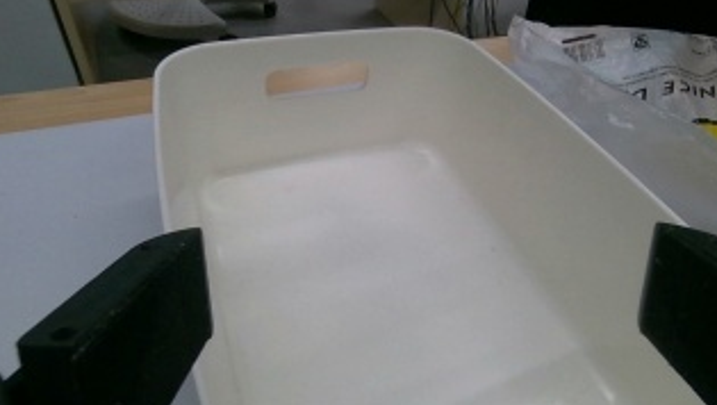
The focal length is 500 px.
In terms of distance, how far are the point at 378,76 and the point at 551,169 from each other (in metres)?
0.136

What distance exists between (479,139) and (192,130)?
0.608 feet

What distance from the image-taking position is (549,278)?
286 mm

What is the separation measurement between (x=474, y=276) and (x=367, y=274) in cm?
6.5

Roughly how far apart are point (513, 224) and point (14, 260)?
0.297 metres

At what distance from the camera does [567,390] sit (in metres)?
0.244

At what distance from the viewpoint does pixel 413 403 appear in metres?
0.235

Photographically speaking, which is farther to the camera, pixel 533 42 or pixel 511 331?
pixel 533 42

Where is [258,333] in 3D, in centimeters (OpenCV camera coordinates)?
(-5.2, 6.9, 25.9)

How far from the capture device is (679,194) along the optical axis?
378 millimetres

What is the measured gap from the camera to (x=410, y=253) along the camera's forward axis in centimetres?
30.7

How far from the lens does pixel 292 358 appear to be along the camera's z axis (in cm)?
25.0

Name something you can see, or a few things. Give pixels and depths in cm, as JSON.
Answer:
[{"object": "tub", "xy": [165, 117], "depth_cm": 25.0}]

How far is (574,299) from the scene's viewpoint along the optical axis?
0.883ft

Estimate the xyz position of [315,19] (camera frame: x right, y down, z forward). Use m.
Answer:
(-0.178, -0.762, 2.085)

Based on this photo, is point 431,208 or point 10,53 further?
point 10,53

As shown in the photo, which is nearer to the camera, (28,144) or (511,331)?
(511,331)

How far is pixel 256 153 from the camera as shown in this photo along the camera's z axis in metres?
0.348
